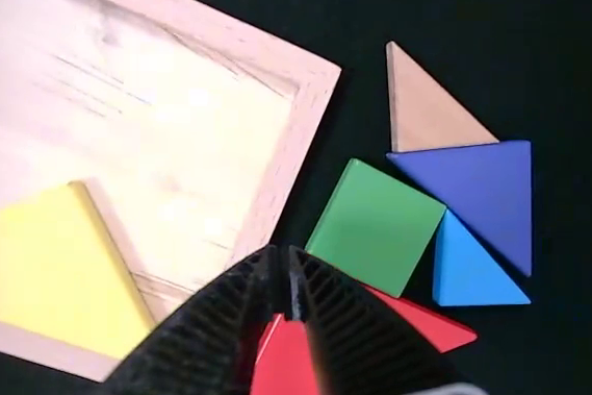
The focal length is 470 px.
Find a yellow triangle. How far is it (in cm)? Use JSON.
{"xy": [53, 272], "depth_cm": 14.8}
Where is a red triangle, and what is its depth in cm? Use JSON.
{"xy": [277, 376], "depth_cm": 16.2}
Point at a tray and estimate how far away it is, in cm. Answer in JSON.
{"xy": [300, 151], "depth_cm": 15.5}
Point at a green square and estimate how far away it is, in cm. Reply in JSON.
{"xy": [376, 227], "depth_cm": 16.0}
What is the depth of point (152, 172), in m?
0.154
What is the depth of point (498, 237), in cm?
16.8
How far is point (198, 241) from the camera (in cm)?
15.8
